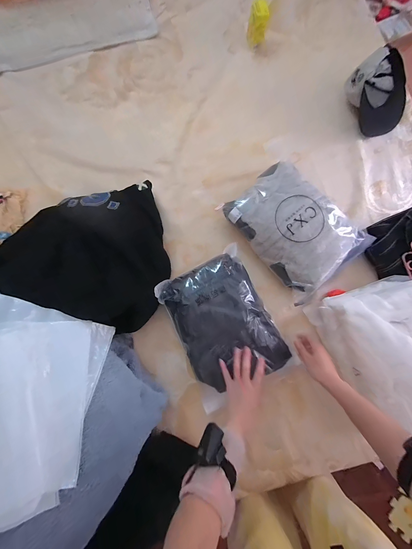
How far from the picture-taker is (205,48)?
84.9 cm

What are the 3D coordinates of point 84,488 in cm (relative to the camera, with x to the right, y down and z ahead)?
(-23.7, 41.8, 45.2)

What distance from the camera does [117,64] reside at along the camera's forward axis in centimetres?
85.5

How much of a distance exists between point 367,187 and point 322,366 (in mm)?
608

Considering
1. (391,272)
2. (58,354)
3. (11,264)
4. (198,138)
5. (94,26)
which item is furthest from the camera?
(94,26)

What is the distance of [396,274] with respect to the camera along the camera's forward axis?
651 millimetres

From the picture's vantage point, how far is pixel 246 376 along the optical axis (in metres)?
0.551

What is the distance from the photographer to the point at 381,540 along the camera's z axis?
48.4 centimetres

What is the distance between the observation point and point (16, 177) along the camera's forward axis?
0.767 metres

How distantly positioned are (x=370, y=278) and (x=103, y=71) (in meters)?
1.157

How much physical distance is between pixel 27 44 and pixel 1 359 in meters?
1.118

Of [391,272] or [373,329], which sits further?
[391,272]

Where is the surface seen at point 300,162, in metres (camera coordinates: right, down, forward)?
(0.314, -0.372, 0.766)

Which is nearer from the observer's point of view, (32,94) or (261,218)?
(261,218)

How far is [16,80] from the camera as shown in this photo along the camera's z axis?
2.697 feet

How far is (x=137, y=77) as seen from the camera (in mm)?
859

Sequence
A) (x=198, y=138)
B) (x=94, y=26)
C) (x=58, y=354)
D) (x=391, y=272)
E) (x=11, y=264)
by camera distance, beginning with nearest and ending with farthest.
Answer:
(x=58, y=354) < (x=11, y=264) < (x=391, y=272) < (x=198, y=138) < (x=94, y=26)

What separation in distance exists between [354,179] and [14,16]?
4.415 feet

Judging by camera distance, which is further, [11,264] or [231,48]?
[231,48]

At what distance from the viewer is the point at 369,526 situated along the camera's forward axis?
509mm

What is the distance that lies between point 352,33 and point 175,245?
103.0cm

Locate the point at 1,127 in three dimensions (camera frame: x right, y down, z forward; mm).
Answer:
(-696, -501, 788)

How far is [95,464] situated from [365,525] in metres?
0.603
